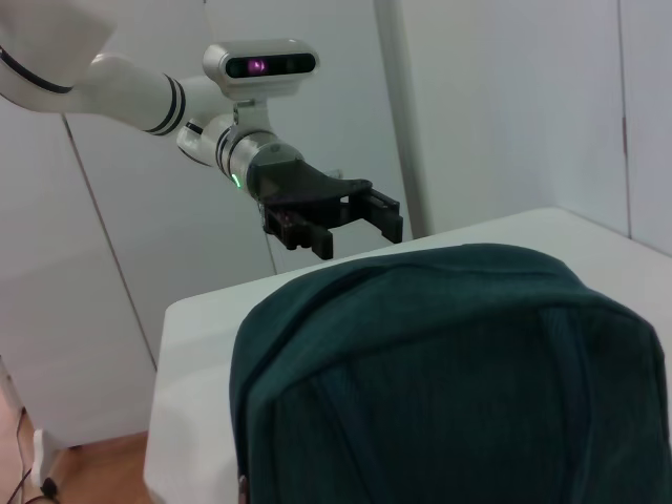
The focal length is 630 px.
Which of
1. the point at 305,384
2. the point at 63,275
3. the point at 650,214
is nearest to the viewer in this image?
the point at 305,384

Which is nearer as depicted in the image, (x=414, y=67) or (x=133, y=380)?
(x=414, y=67)

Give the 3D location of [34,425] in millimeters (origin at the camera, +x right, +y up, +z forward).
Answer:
(-726, -404, 1509)

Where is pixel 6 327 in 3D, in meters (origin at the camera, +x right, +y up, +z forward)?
(-0.726, -0.158, 1.388)

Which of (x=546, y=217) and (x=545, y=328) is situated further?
(x=546, y=217)

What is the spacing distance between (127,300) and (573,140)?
39.53 inches

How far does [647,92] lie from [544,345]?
440 mm

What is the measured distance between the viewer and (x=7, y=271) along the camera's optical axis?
4.399 feet

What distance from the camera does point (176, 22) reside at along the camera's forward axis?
1.167 meters

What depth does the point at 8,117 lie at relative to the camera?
121.8 cm

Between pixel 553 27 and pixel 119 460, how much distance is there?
4.460 feet

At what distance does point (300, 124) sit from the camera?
126.3 cm

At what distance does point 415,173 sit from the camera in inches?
53.32

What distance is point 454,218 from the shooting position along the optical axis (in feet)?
4.095

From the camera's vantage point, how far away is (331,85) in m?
1.239

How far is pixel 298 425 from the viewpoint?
1.007 ft

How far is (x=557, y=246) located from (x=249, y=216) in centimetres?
74.7

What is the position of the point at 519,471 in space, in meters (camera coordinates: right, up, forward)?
(0.090, -0.111, 0.326)

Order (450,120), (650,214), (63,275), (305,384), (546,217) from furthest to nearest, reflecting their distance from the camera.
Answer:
(63,275) → (450,120) → (546,217) → (650,214) → (305,384)

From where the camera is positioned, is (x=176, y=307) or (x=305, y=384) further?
(x=176, y=307)

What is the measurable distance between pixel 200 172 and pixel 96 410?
643mm

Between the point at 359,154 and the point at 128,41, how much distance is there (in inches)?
18.89

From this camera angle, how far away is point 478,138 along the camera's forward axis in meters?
1.039
